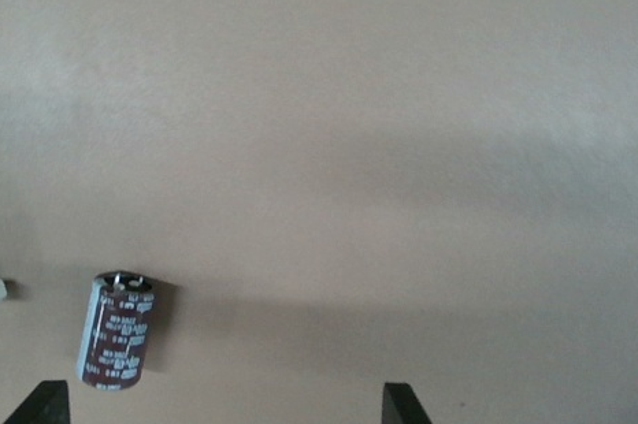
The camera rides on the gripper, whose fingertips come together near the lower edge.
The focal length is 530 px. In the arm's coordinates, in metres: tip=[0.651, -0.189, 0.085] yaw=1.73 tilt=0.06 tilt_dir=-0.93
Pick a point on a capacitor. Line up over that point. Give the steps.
Capacitor: at (119, 333)
Going straight down, the gripper lands at: (248, 318)
Gap right in the picture ≈ -0.053 m
Gap up in the picture ≈ 0.003 m
Picture right, in the arm's axes = (cos(yaw), sin(yaw)) = (cos(1.73), sin(1.73)) = (-0.159, 0.987)
Picture up, in the arm's axes = (-sin(yaw), cos(yaw)) = (-0.987, -0.159)
Move = gap right · picture right + gap up · picture up = -0.053 · (-0.159, 0.987) + 0.003 · (-0.987, -0.159) = (0.005, -0.053) m
New position = tip + move = (0.651, -0.189) + (0.005, -0.053) = (0.656, -0.242) m
Distance to move = √(0.005² + (-0.053)²) = 0.053 m
Lined up before moving (within 0.02 m)? 0.053 ≥ 0.02, so no
